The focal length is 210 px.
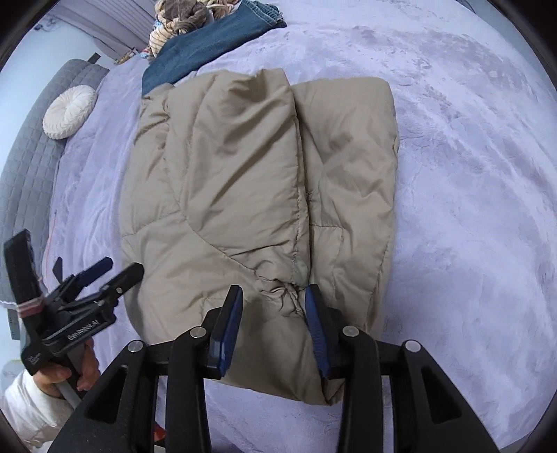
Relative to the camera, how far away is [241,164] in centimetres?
13.8

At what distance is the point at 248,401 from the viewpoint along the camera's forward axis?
18.5 centimetres

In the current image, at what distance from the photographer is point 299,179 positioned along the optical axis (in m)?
0.135

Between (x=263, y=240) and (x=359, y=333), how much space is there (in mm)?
81

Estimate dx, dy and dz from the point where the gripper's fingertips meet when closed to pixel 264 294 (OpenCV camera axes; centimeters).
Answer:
(-0.6, -0.1, 0.3)

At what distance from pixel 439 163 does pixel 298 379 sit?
231 millimetres

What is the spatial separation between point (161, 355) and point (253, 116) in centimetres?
15.2

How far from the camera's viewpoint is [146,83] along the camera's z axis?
43.4cm

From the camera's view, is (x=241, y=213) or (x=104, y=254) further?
(x=104, y=254)

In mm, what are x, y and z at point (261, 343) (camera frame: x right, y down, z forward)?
(-6, 64, 119)

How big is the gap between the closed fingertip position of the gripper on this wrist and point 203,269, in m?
0.055

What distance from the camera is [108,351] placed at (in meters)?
0.291

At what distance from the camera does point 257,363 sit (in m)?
0.114

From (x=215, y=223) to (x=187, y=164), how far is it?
2.07 inches

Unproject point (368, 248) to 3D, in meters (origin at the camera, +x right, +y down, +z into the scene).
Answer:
(0.053, 0.006, 0.109)

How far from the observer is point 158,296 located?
156 millimetres

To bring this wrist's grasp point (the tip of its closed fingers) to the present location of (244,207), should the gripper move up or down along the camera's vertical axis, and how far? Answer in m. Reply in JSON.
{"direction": "up", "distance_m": 0.056}

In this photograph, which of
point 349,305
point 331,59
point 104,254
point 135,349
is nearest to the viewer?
point 135,349

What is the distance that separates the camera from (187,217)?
0.494 feet

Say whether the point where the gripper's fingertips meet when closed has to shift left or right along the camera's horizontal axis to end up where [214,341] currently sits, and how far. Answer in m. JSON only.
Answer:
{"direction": "left", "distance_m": 0.022}

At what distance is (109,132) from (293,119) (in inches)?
26.36

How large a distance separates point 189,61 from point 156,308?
0.564m

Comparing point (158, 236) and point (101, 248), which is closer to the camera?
point (158, 236)

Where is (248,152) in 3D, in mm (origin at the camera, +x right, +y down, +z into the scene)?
(-16, -58, 138)

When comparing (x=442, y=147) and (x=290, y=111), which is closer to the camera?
(x=290, y=111)

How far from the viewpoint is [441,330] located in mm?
131

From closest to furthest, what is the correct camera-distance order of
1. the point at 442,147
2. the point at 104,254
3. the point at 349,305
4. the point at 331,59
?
1. the point at 349,305
2. the point at 442,147
3. the point at 331,59
4. the point at 104,254
